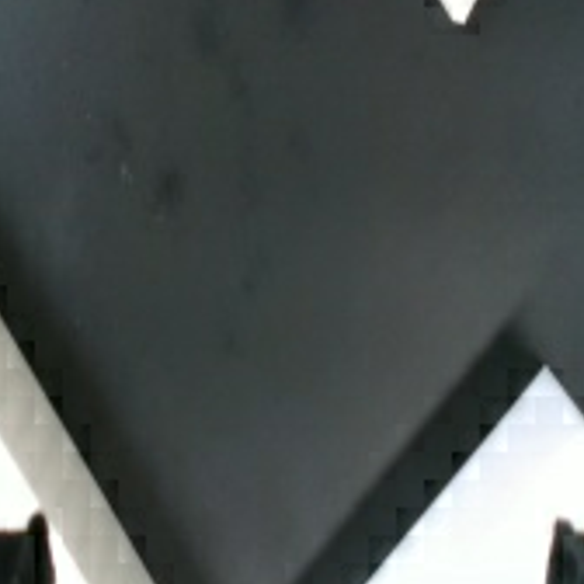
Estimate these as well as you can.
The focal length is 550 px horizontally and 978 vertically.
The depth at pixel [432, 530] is 21.7cm.
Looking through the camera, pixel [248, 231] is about 19.8cm away.
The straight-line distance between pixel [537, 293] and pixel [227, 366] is 11.7cm.
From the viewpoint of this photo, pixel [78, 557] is 18.2cm away.
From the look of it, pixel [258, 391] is 21.0cm from the camera.
